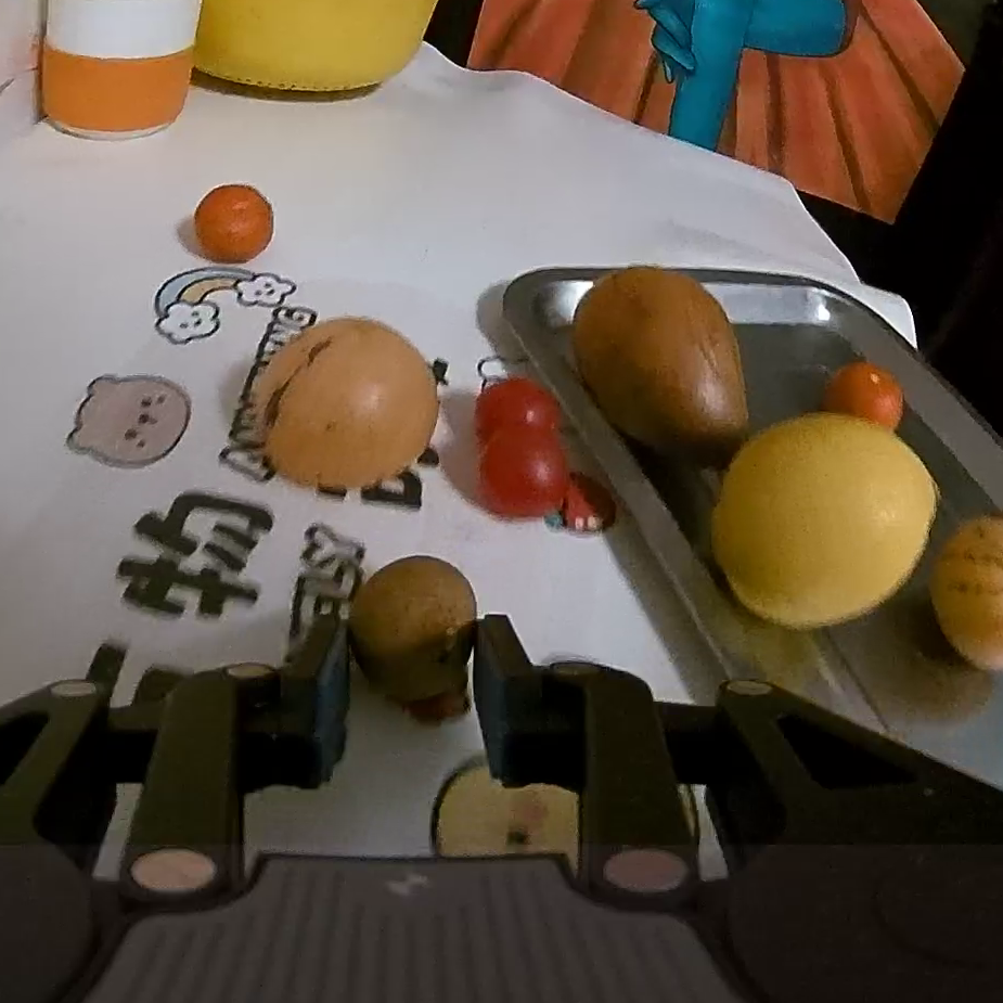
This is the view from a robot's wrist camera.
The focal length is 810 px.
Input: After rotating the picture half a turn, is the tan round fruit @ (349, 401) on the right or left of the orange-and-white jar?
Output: Left.
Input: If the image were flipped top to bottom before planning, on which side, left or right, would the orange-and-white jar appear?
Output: Left.
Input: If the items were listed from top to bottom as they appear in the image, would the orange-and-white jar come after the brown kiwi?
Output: No.
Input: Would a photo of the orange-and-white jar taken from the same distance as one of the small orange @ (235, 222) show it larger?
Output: Yes.
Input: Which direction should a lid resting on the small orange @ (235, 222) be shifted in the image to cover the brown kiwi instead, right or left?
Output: Right.
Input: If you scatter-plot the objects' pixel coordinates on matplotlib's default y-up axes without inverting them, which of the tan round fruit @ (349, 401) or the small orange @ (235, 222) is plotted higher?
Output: The tan round fruit.
